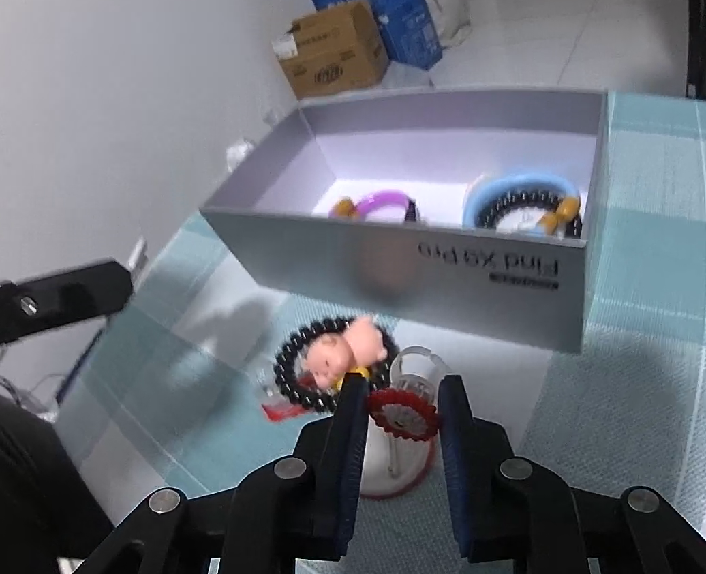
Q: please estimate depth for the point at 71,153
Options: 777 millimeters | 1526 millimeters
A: 777 millimeters
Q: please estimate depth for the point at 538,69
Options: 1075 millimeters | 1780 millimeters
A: 1075 millimeters
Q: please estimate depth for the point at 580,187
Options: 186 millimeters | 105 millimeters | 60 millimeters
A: 186 millimeters
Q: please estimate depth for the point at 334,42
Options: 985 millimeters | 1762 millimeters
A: 985 millimeters
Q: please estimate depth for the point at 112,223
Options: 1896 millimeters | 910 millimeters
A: 910 millimeters
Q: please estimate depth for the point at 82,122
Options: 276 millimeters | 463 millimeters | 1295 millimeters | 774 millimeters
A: 774 millimeters
